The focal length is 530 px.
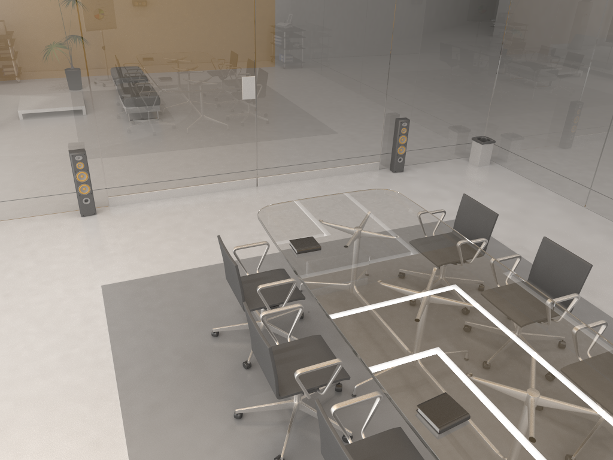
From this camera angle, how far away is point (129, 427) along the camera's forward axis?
3208mm

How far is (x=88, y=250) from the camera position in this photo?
502 centimetres

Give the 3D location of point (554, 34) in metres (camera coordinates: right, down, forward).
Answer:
(2.91, -2.30, 6.25)

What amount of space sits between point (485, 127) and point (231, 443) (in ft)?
19.6

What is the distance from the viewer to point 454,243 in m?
3.87

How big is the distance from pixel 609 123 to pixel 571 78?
720 millimetres

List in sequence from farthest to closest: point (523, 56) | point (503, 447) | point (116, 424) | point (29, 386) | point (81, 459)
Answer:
point (523, 56)
point (29, 386)
point (116, 424)
point (81, 459)
point (503, 447)

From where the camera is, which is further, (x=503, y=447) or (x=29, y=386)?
(x=29, y=386)

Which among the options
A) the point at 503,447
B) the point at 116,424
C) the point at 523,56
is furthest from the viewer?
the point at 523,56

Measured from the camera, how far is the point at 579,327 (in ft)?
9.98

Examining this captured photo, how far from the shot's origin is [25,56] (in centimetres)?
491

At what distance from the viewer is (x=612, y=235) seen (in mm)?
5647

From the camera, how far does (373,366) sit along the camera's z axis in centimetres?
270

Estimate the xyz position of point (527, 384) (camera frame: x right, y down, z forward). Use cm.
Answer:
(109, 76, 263)

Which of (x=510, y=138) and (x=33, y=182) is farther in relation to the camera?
(x=510, y=138)

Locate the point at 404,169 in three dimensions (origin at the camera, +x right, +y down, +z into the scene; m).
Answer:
(1.32, -0.81, 7.12)

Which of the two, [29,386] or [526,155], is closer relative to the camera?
[29,386]

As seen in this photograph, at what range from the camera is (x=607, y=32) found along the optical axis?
18.5 feet

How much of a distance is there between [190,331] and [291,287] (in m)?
0.97

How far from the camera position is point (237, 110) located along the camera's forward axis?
5943mm

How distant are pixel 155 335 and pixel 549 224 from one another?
169 inches

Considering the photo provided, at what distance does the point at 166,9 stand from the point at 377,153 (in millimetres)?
3118

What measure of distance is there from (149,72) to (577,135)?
4833 mm
